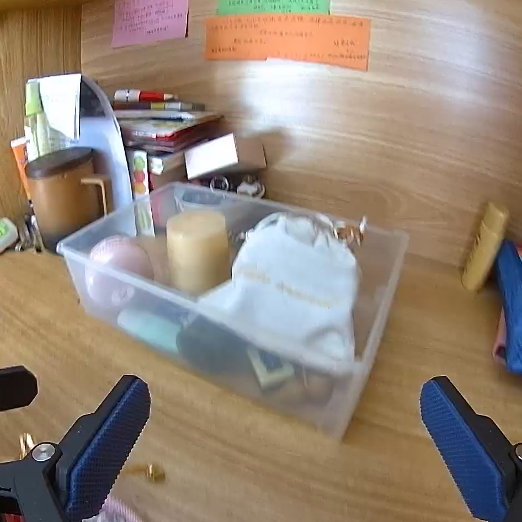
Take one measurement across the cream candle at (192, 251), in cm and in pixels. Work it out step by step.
True size: about 5.6 cm
Endpoints: (166, 254), (231, 248)
Size in the image = sqrt((231 - 166)^2 + (254 - 248)^2) = 65 px
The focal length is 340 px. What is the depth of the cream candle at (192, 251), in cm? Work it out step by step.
Distance = focal length * true size / size in the image = 340 * 5.6 / 65 = 29.3 cm
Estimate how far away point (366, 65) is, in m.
0.31
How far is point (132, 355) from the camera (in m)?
0.25
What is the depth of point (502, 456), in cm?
6.2
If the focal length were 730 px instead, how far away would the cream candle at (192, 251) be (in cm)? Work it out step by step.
Distance = focal length * true size / size in the image = 730 * 5.6 / 65 = 62.9 cm
